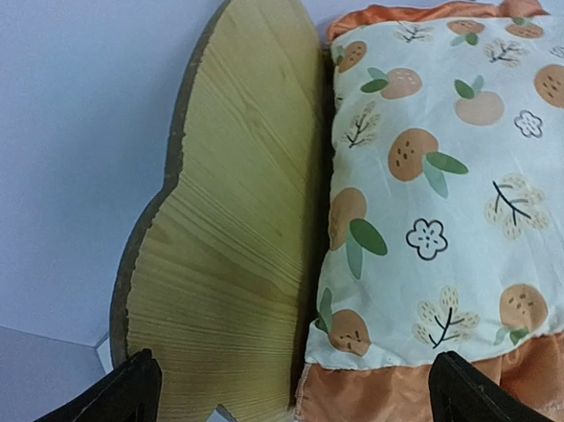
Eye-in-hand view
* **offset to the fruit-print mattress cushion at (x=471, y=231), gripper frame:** 9.7 centimeters to the right; 0.6 centimeters up; 8.1 centimeters forward
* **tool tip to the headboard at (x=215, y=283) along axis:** 5.1 centimeters
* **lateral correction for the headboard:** left
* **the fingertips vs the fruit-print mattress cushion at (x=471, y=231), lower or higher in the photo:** lower
